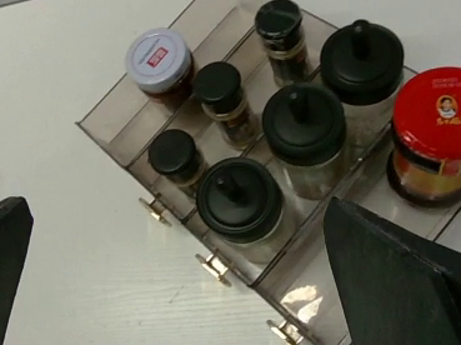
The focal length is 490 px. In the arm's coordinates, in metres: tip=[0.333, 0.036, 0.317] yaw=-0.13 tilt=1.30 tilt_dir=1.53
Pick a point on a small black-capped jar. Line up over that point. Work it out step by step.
Small black-capped jar: at (280, 19)
Spot straight below the gripper: (297, 306)
Error right in the picture: about 0.020 m, after correcting for the viewing angle (in raw pixels, the point is left of the landing spot)
Error up in the picture: about 0.217 m
Picture right, in the arm's axes = (cos(yaw), sin(yaw)) = (cos(-0.13), sin(-0.13)) = (0.992, -0.130)
Picture up, in the arm's axes = (-sin(yaw), cos(yaw)) = (0.130, 0.992)
Move = error right * picture right + error up * picture up = 0.020 * (0.992, -0.130) + 0.217 * (0.130, 0.992) = (0.048, 0.213) m
Target = tip + move = (0.333, 0.036) + (0.048, 0.213) = (0.381, 0.249) m
Length of the move = sqrt(0.048^2 + 0.213^2) = 0.218 m
Lined up to begin with (within 0.02 m)? 0.218 >= 0.02, so no
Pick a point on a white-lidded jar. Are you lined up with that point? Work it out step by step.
White-lidded jar: at (160, 64)
Spot straight below the gripper: (297, 306)
Error right in the picture: about -0.090 m
Error up in the picture: about 0.202 m
Picture right, in the arm's axes = (cos(yaw), sin(yaw)) = (cos(-0.13), sin(-0.13)) = (0.992, -0.130)
Picture up, in the arm's axes = (-sin(yaw), cos(yaw)) = (0.130, 0.992)
Move = error right * picture right + error up * picture up = -0.090 * (0.992, -0.130) + 0.202 * (0.130, 0.992) = (-0.063, 0.212) m
Target = tip + move = (0.333, 0.036) + (-0.063, 0.212) = (0.270, 0.248) m
Length of the move = sqrt((-0.063)^2 + 0.212^2) = 0.221 m
Lined up (within 0.02 m)? 0.221 >= 0.02, so no
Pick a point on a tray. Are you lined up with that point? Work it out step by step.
Tray: at (216, 25)
Spot straight below the gripper: (297, 306)
Error right in the picture: about -0.060 m
Error up in the picture: about 0.307 m
Picture right, in the arm's axes = (cos(yaw), sin(yaw)) = (cos(-0.13), sin(-0.13)) = (0.992, -0.130)
Picture up, in the arm's axes = (-sin(yaw), cos(yaw)) = (0.130, 0.992)
Move = error right * picture right + error up * picture up = -0.060 * (0.992, -0.130) + 0.307 * (0.130, 0.992) = (-0.020, 0.312) m
Target = tip + move = (0.333, 0.036) + (-0.020, 0.312) = (0.313, 0.348) m
Length of the move = sqrt((-0.020)^2 + 0.312^2) = 0.313 m
Lined up (within 0.02 m)? 0.313 >= 0.02, so no
